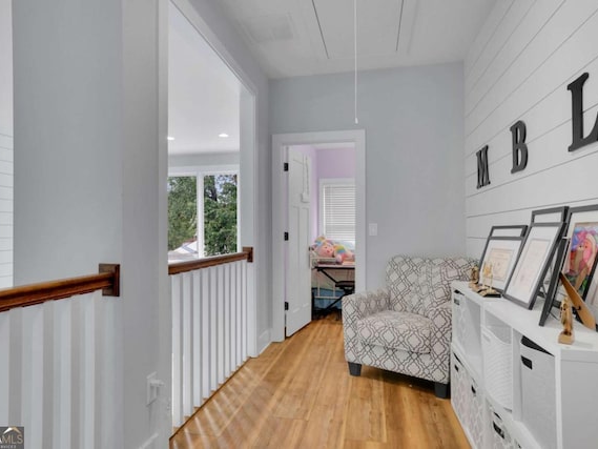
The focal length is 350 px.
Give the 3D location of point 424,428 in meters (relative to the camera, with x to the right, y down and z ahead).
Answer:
(0.70, 1.14, 1.96)

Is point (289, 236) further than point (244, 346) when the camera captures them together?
Yes

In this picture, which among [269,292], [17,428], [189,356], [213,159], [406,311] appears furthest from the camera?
[213,159]

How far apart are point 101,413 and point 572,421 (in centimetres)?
160

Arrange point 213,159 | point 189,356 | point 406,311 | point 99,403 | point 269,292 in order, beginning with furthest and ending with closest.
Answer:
point 213,159 → point 269,292 → point 406,311 → point 189,356 → point 99,403

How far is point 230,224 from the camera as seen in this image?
7.37 m

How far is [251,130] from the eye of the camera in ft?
10.2

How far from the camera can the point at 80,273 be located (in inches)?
57.0

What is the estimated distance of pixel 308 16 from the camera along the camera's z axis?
249 centimetres

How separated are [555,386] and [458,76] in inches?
116

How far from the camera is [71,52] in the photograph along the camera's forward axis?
4.82 feet

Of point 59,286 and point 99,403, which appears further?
point 99,403

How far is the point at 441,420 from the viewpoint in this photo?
6.74 ft

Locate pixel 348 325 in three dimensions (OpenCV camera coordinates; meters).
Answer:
(0.38, 0.78, 2.68)

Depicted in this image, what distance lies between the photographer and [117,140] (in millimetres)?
1415

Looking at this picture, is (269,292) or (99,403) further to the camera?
(269,292)

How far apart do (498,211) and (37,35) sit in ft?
8.95

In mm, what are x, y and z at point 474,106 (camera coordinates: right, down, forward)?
(1435, -964, 2866)

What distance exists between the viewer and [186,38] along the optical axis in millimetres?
2195

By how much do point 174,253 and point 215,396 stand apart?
186 inches

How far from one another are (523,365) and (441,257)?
2.05 meters

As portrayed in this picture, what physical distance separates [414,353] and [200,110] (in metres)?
3.77

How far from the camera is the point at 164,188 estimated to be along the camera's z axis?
1752 millimetres
